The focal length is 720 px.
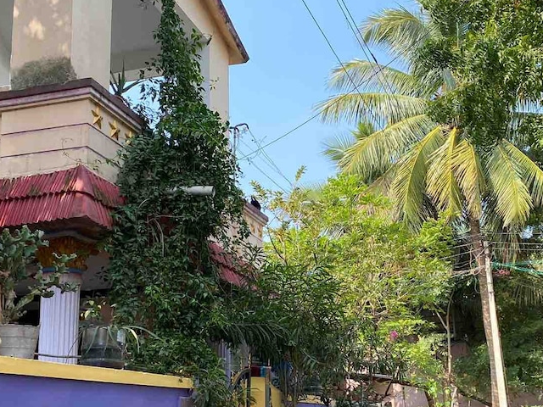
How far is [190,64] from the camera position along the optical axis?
7727 millimetres

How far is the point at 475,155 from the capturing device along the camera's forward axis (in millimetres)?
18524

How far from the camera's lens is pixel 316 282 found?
25.1 feet

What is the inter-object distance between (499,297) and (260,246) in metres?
16.0

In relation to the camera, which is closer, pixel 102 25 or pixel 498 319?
pixel 102 25

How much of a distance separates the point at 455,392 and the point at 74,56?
18.3 meters

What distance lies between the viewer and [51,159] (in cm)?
686

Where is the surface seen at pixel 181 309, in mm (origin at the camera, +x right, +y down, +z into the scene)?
(-809, 958, 6426)

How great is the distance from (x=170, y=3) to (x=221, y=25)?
2.42 metres

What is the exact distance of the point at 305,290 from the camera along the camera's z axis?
7.59m

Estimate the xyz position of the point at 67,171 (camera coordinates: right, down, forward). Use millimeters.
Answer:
(-1838, -276, 6626)

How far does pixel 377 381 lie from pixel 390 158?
9.60 m

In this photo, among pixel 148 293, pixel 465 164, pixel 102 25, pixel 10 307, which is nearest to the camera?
pixel 10 307

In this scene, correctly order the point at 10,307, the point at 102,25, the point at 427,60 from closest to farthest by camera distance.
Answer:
the point at 10,307 < the point at 102,25 < the point at 427,60

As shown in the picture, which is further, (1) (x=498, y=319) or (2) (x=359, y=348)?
(1) (x=498, y=319)

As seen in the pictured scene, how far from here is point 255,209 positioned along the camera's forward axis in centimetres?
1024

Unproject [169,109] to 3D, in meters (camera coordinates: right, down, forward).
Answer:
(-1.03, -0.94, 7.47)

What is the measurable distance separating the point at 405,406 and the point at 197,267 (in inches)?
695

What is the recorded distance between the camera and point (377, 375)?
35.0 ft

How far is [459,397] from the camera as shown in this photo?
24476mm

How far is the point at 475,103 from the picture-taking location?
6934 millimetres

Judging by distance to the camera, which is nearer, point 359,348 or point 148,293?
point 148,293

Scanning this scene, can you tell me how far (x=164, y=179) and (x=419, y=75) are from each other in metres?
14.3
